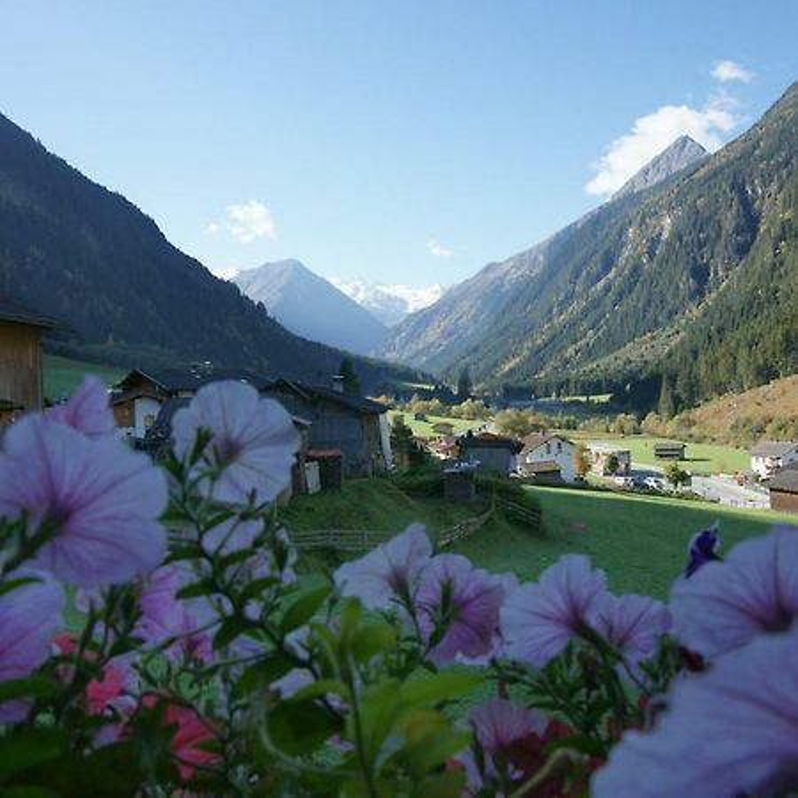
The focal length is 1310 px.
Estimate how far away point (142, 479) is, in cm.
65.8
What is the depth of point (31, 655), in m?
0.661
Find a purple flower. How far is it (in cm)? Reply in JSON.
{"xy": [238, 442], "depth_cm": 66.4}
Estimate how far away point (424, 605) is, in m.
0.669
